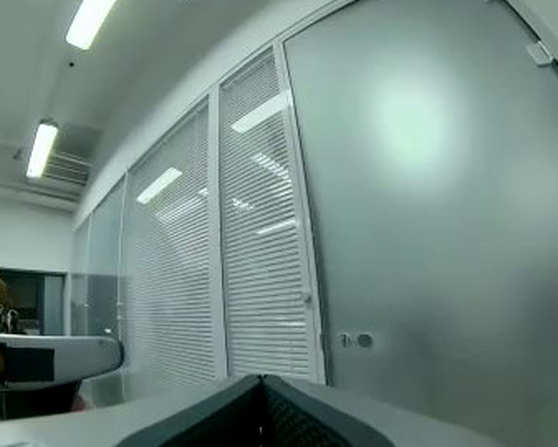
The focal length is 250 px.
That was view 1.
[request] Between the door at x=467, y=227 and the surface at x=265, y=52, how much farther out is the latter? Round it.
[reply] In this image, the surface at x=265, y=52 is behind the door at x=467, y=227 by roughly 63 cm.
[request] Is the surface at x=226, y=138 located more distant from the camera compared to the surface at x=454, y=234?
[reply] yes
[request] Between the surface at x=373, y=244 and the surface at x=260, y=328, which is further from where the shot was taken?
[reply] For the surface at x=260, y=328 versus the surface at x=373, y=244, the deeper object is the surface at x=260, y=328.
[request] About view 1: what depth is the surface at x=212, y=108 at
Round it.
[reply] From where the picture was taken, the surface at x=212, y=108 is about 130 cm away.
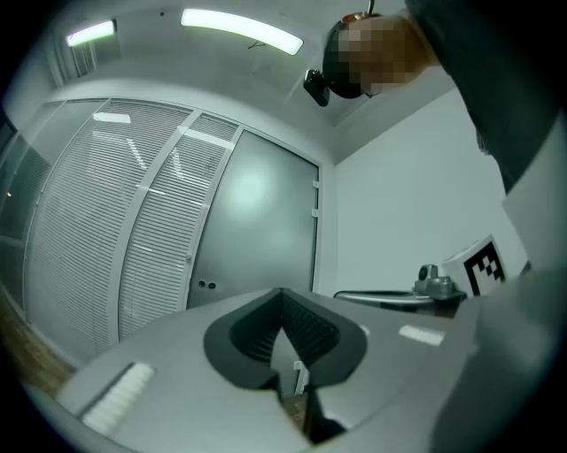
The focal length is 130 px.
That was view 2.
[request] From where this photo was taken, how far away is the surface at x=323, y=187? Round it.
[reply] The camera sees the surface at x=323, y=187 at a depth of 136 cm.
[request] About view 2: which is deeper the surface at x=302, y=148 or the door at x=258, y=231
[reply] Checking the surface at x=302, y=148 against the door at x=258, y=231, the farther from the camera turns out to be the surface at x=302, y=148.
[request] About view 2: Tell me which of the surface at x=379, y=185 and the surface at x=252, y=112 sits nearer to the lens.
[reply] Measured from the camera, the closer of the surface at x=379, y=185 and the surface at x=252, y=112 is the surface at x=379, y=185.
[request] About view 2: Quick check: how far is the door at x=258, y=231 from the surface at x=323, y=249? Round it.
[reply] Going straight from the door at x=258, y=231 to the surface at x=323, y=249 covers 59 cm.
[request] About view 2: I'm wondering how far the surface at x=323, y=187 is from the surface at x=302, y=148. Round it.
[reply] The direct distance between the surface at x=302, y=148 and the surface at x=323, y=187 works out to 52 cm.
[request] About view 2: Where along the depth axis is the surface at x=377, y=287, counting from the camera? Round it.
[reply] The estimated depth of the surface at x=377, y=287 from the camera is 76 cm.
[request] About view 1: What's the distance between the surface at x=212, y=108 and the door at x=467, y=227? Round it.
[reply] Taking depth into account, the surface at x=212, y=108 and the door at x=467, y=227 are 128 cm apart.
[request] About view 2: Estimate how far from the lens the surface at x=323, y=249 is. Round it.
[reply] Along the camera's viewing axis, the surface at x=323, y=249 is 113 cm out.
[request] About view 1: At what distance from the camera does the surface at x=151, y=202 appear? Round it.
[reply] The camera is separated from the surface at x=151, y=202 by 151 cm.
